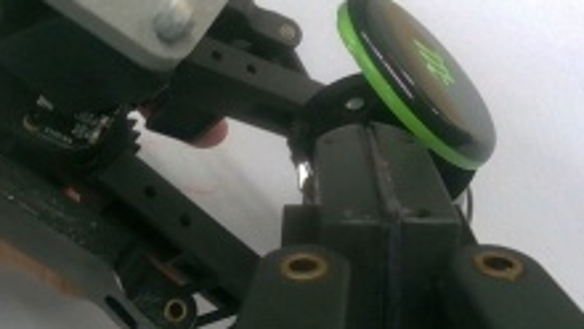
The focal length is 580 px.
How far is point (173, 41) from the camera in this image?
6.6cm

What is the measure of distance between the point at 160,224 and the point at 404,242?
0.144 feet

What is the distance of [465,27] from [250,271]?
0.206 meters

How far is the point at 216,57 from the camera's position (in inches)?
5.78

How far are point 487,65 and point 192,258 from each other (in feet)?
0.651

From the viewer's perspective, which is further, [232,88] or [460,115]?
[232,88]

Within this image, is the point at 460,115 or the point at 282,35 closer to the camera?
the point at 460,115

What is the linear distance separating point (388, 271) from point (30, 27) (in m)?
0.064

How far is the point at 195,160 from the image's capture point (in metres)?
0.259

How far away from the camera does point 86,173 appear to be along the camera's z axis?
0.101 m

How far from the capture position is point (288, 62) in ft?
0.545

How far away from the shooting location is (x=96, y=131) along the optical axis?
0.099 meters

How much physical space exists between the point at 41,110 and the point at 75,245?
0.023 m

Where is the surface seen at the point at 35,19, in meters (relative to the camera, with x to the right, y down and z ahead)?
(-0.035, -0.020, 0.079)

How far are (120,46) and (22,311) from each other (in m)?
0.200

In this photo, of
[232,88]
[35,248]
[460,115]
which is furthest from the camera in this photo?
[232,88]

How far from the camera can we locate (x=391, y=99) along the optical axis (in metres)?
0.120

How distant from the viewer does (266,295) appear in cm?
7.7

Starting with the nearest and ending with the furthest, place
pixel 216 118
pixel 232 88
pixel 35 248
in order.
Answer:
pixel 35 248 → pixel 232 88 → pixel 216 118

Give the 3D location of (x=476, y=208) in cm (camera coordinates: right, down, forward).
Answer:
(7.2, 1.7, 22.3)

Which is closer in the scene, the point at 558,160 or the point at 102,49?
the point at 102,49

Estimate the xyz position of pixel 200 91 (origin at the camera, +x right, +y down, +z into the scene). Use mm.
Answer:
(-24, -20, 155)

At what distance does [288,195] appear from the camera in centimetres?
24.1
